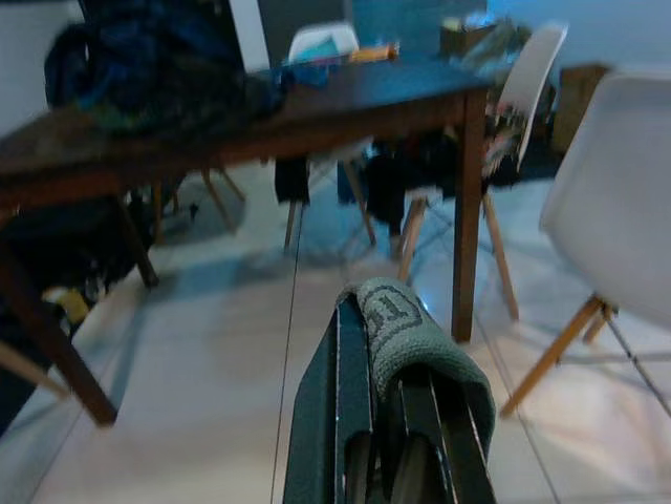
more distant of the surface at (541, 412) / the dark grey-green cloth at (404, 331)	The surface at (541, 412)
